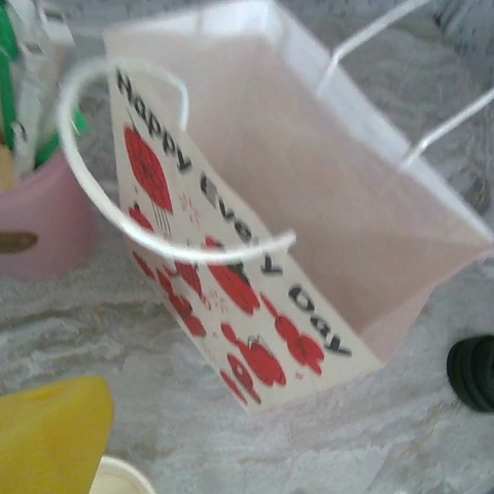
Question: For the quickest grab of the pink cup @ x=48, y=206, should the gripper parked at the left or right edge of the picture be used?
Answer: left

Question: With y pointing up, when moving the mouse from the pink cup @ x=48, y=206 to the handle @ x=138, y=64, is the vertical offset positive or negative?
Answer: positive

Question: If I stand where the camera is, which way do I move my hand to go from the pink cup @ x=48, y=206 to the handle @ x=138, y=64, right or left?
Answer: right

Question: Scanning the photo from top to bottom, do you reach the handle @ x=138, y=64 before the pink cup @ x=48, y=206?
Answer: yes

